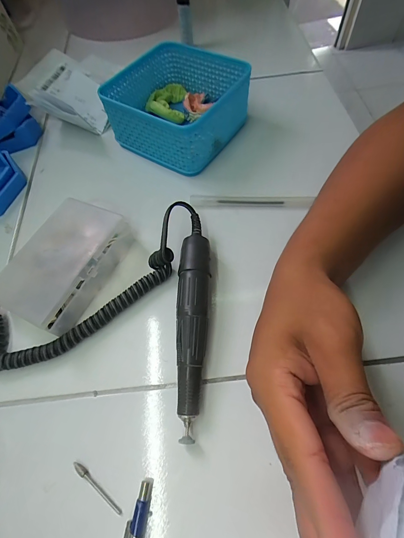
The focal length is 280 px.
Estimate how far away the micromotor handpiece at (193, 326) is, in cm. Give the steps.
Endpoints: (196, 233), (186, 445)
Real size ≈ 17.1 cm
Size in the image = √((196 - 186)² + (445 - 233)²) = 212 px
Distance from the camera = focal length · real size / size in the image = 280 · 17.1 / 212 = 22.6 cm
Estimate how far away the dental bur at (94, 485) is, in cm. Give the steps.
Endpoints: (74, 462), (122, 514)
Real size ≈ 4.8 cm
Size in the image = √((122 - 74)² + (514 - 462)²) = 71 px
Distance from the camera = focal length · real size / size in the image = 280 · 4.8 / 71 = 18.9 cm
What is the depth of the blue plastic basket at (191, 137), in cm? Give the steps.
Endpoints: (98, 95), (248, 95)
Real size ≈ 17.8 cm
Size in the image = 248 - 98 = 150 px
Distance from the camera = focal length · real size / size in the image = 280 · 17.8 / 150 = 33.2 cm
